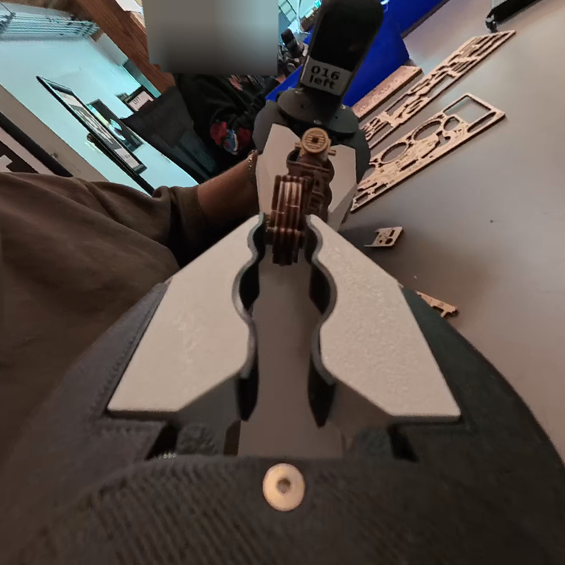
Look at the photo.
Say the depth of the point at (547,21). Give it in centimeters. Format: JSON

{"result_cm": 35.3}

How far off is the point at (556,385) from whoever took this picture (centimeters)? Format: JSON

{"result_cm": 15.3}

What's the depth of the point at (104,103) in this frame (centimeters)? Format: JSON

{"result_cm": 453.3}

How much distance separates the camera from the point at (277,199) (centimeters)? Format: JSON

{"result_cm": 14.7}

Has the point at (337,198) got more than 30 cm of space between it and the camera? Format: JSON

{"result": false}

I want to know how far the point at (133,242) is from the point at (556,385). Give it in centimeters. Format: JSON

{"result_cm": 35.6}

